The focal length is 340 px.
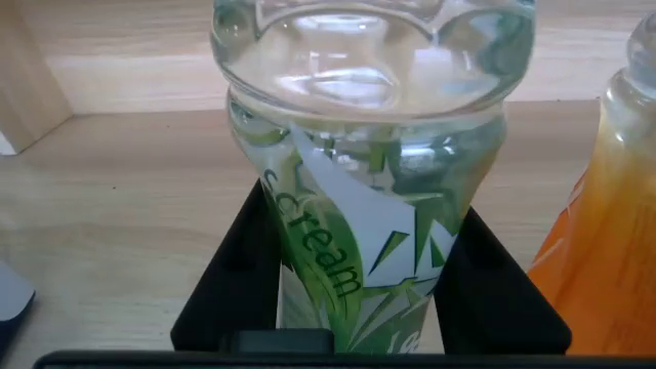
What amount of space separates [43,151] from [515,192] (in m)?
0.526

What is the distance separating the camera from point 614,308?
0.113m

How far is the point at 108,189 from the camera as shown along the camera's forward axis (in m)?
0.336

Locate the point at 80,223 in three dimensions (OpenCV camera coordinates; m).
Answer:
(-0.217, 0.033, 0.297)

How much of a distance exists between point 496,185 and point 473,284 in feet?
0.946

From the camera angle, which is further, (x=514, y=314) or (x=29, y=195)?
(x=29, y=195)

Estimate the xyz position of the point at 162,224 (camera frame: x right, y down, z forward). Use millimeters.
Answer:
(-143, 33, 293)

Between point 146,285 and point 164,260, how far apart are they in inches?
0.91

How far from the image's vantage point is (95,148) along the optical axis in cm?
40.1

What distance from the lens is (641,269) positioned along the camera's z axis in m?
0.102

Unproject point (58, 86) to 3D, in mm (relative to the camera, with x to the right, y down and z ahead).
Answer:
(-362, -136, 454)

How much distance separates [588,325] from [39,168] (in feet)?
1.591

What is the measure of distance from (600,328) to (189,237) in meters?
0.267

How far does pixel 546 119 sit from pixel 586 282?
15.30 inches

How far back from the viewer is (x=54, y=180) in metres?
0.351

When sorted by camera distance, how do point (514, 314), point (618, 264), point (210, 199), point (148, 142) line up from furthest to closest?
point (148, 142), point (210, 199), point (618, 264), point (514, 314)

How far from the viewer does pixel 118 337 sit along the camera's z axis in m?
0.212

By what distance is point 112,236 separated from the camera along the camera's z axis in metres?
0.284

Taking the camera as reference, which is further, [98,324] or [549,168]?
[549,168]

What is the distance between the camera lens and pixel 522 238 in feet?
0.899

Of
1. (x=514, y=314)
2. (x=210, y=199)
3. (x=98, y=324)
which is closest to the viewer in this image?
(x=514, y=314)

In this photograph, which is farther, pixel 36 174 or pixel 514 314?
pixel 36 174

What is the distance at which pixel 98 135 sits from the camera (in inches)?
16.79
